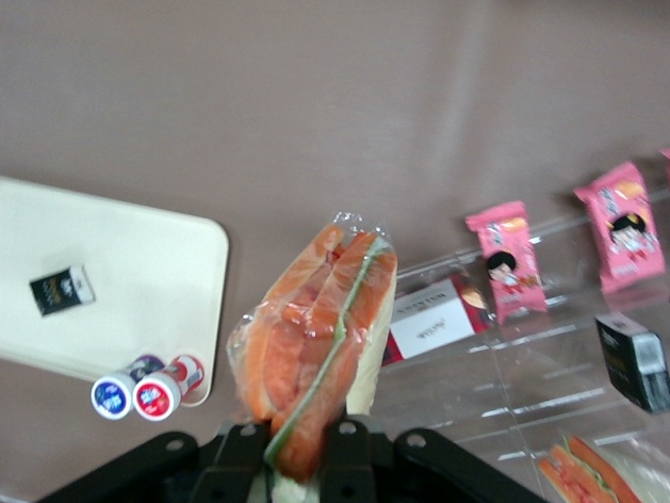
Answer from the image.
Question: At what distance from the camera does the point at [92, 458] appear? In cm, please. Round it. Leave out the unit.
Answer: 63

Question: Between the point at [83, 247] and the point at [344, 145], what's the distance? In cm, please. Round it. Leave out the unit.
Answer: 40

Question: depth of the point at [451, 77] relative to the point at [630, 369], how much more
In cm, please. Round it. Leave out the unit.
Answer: 12

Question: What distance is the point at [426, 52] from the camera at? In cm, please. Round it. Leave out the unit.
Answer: 47

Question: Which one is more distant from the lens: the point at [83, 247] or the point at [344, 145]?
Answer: point at [83, 247]

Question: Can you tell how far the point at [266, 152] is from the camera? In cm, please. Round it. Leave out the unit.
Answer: 52

